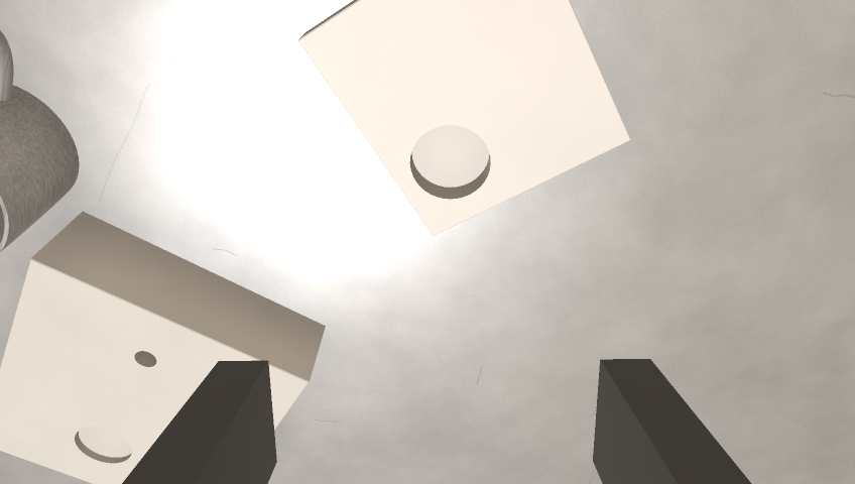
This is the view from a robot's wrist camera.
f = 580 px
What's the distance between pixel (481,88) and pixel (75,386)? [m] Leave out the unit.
0.276
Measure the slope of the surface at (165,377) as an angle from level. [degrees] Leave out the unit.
0
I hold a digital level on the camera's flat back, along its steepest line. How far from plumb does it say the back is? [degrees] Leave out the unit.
57
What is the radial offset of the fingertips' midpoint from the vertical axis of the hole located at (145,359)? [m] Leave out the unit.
0.207
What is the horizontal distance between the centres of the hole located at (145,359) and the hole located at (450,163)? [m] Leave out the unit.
0.192
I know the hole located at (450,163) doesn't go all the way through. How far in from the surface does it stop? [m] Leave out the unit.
0.013
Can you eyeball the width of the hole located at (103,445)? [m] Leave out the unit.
0.034
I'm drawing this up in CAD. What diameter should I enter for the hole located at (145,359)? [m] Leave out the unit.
0.012
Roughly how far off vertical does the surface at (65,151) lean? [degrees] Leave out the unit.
3
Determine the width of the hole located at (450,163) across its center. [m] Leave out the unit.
0.039
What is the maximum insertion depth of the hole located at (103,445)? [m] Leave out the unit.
0.004
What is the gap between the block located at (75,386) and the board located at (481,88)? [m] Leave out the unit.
0.100
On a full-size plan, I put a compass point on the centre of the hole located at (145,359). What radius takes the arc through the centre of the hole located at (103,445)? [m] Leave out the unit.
0.087
